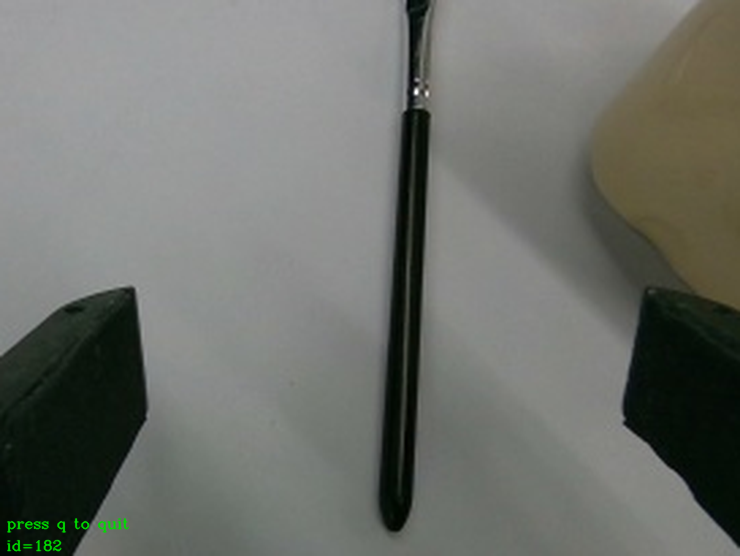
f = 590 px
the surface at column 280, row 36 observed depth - 164 mm
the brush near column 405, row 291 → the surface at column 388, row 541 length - 57 mm
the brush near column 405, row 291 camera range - 146 mm
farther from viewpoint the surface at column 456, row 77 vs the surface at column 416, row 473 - the surface at column 456, row 77
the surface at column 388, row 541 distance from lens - 130 mm
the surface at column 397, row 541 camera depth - 130 mm
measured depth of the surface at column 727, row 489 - 80 mm
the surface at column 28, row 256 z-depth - 136 mm
